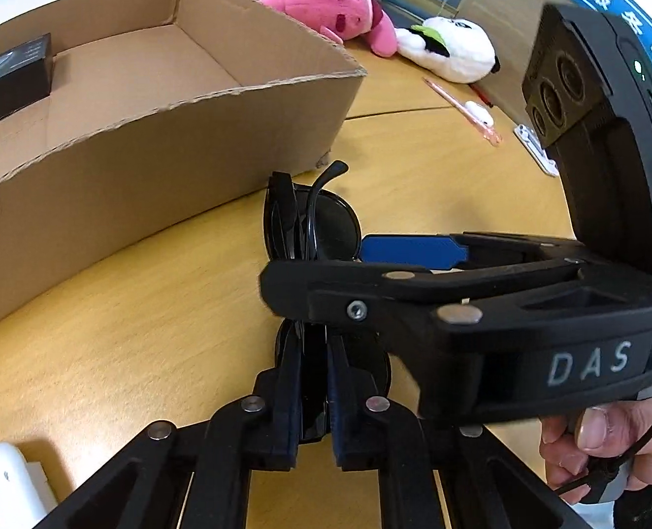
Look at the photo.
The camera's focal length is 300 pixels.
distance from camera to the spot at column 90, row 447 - 83 mm.
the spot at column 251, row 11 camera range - 172 mm.
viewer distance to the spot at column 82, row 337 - 105 mm.
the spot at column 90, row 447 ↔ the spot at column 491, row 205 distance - 354 mm.
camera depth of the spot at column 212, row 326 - 132 mm.
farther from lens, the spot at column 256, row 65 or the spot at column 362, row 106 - The spot at column 362, row 106.
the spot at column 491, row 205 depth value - 268 mm.
